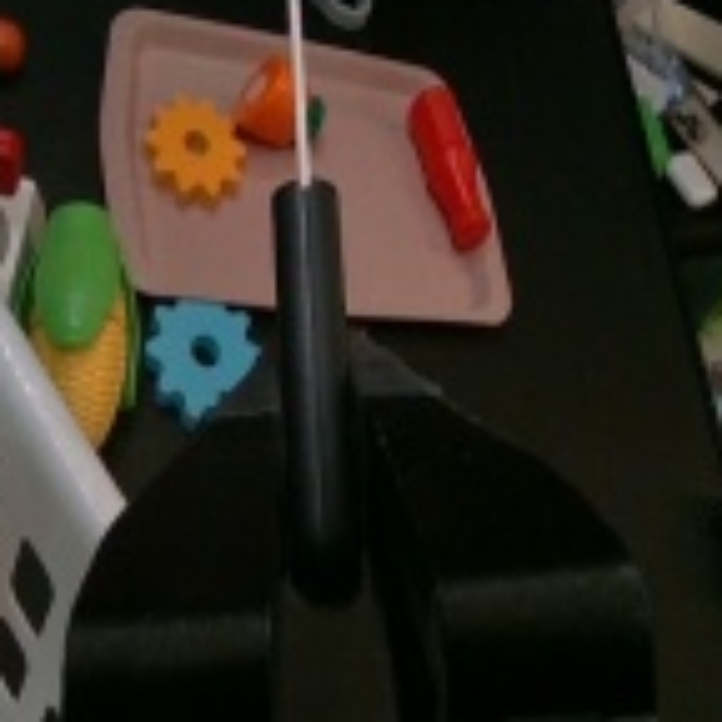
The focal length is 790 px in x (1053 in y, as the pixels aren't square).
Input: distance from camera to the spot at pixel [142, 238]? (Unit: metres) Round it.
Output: Around 0.39 metres.
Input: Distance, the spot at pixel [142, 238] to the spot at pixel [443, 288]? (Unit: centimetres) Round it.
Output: Around 17 centimetres.
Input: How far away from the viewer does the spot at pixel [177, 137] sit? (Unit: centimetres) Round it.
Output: Around 42 centimetres.
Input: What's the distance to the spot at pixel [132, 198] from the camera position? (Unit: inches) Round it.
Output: Around 16 inches.
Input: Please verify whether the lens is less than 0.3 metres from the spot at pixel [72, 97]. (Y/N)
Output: N.
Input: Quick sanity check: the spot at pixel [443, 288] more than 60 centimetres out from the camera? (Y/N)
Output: N.
